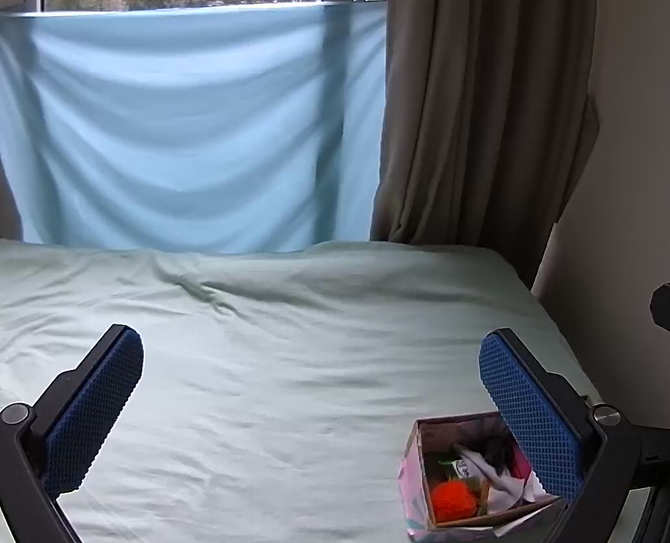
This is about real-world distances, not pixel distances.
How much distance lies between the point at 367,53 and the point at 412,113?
0.27 meters

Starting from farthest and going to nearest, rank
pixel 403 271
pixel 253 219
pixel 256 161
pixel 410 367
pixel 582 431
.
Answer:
1. pixel 253 219
2. pixel 256 161
3. pixel 403 271
4. pixel 410 367
5. pixel 582 431

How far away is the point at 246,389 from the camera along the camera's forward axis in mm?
690

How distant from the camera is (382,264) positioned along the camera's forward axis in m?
0.94

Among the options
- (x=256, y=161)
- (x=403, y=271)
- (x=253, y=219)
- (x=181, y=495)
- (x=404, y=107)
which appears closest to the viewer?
(x=181, y=495)

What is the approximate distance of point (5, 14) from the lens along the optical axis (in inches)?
27.08

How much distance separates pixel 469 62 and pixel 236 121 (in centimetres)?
62.6

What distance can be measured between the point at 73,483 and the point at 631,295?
1.02m

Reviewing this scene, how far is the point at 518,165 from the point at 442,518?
0.91 m

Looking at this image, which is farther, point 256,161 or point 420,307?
point 256,161

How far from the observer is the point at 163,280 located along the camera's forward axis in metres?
0.89

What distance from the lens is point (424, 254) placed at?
97.8 cm

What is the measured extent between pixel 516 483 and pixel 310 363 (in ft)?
1.42

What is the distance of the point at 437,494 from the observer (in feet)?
1.55

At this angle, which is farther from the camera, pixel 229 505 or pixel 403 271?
pixel 403 271

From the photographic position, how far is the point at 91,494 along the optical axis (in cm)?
46.7

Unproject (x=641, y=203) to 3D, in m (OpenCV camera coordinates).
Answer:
(0.703, -0.128, 0.717)

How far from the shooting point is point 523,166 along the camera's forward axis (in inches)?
39.61

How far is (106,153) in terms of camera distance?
1.00m

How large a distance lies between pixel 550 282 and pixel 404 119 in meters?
0.65

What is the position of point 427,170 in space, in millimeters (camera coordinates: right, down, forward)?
(222, -238, 926)

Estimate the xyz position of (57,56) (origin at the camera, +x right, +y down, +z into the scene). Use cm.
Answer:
(-78.1, -58.1, 81.4)

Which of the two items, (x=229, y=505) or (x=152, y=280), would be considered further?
(x=152, y=280)
